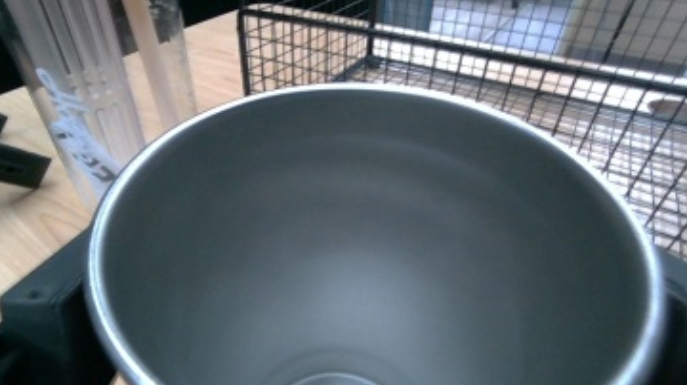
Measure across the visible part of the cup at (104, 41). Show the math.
Physical size ≈ 7.1 cm
Edge pixels: (27, 86), (176, 1)
Size in the image = √((176 − 27)² + (86 − 1)²) = 172 px
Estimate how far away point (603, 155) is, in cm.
31.5
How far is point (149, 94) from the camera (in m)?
0.180
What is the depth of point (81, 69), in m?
0.162
